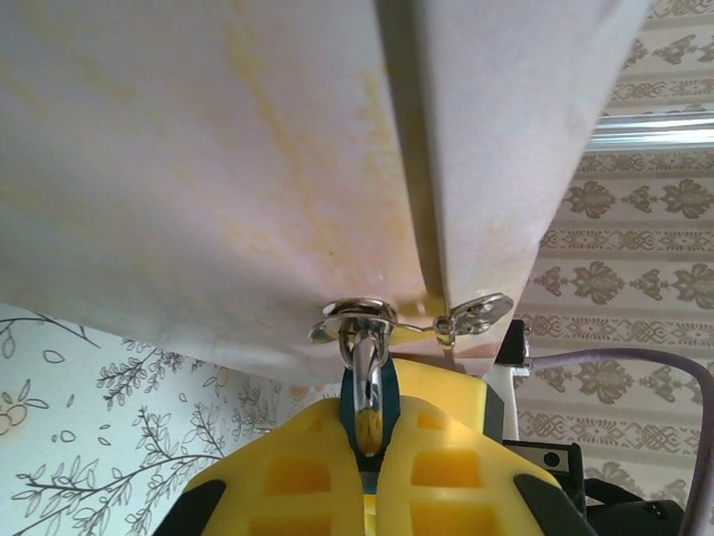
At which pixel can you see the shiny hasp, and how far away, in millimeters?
(357, 314), 83 millimeters

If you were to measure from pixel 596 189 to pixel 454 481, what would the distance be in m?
0.74

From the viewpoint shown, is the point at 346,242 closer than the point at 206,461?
Yes

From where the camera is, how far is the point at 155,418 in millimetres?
154

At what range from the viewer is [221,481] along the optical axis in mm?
63

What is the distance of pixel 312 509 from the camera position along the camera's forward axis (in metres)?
0.06

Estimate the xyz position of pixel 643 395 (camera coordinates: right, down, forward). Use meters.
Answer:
(0.381, 0.172, 0.581)

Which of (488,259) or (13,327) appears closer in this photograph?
(488,259)

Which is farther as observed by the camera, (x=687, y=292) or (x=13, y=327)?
(x=687, y=292)

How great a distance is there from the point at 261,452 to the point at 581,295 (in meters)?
0.67

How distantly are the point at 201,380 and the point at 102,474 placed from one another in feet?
0.17

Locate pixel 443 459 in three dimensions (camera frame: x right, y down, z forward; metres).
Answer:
(0.014, 0.031, 0.071)

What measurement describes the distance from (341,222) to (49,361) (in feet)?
0.33

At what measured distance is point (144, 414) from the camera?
148mm

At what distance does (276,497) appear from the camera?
0.06 metres

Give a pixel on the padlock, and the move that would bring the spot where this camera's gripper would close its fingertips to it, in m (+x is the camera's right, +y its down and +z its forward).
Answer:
[365,422], offset (-0.001, -0.007, -0.018)

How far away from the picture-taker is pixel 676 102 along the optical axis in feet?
2.15

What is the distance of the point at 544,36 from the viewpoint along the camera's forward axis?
3.7cm

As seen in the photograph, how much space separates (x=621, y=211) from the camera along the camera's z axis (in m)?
0.68
